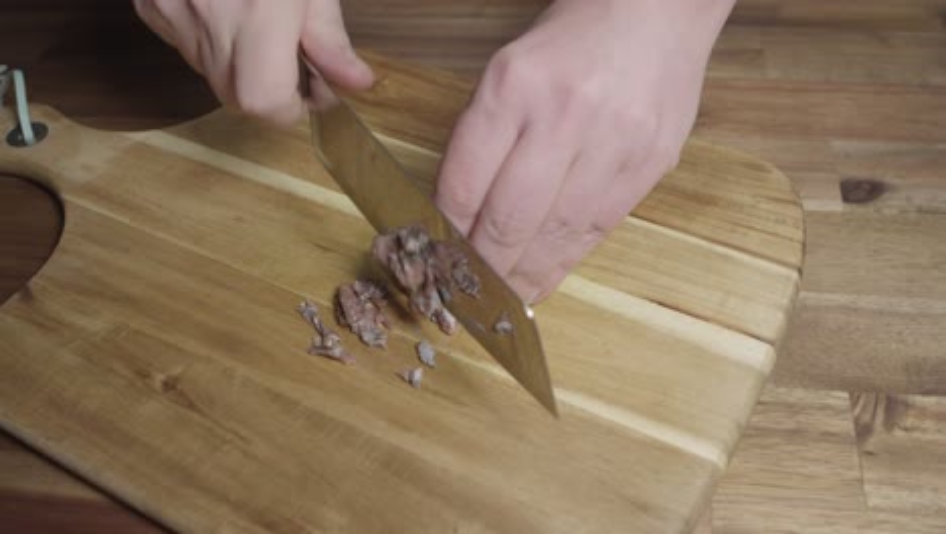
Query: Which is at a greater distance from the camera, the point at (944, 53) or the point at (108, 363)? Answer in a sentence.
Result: In this photo, of the point at (944, 53) and the point at (108, 363), the more distant one is the point at (944, 53).
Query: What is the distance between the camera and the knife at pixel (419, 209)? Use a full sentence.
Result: The distance from the camera to the knife at pixel (419, 209) comes out to 602 millimetres.
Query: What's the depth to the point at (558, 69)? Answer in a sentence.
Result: The camera is separated from the point at (558, 69) by 580 millimetres.
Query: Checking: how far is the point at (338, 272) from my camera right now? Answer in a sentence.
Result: The camera is separated from the point at (338, 272) by 655 millimetres.
